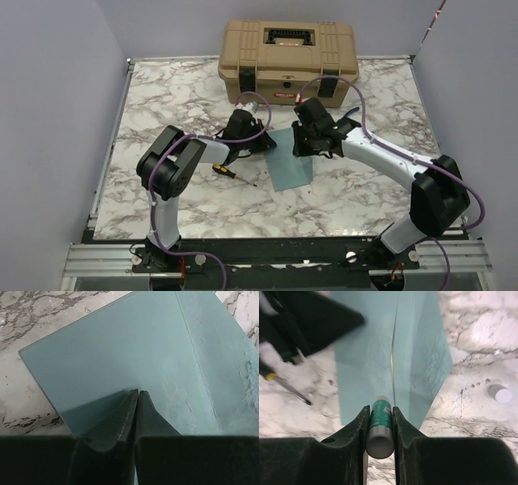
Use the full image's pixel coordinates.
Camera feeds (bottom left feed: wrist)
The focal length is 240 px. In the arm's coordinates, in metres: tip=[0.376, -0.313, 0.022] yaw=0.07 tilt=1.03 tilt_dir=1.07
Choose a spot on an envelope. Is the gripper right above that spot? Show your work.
Envelope: pixel (135, 338)
Spot straight below the gripper: (132, 394)
Gap right in the picture ≈ 0.001 m
Gap up in the picture ≈ 0.036 m
Picture right, in the arm's axes = (cos(yaw), sin(yaw)) = (cos(0.07), sin(0.07)) = (0.998, 0.070)
Picture up, in the arm's axes = (-sin(yaw), cos(yaw)) = (-0.070, 0.998)
Move = gap right * picture right + gap up * picture up = 0.001 * (0.998, 0.070) + 0.036 * (-0.070, 0.998) = (-0.002, 0.036) m
New position = tip + move = (0.376, -0.313) + (-0.002, 0.036) = (0.374, -0.277) m
Distance to move = sqrt((-0.002)^2 + 0.036^2) = 0.036 m
Lined up (within 0.02 m)? 0.036 >= 0.02, so no
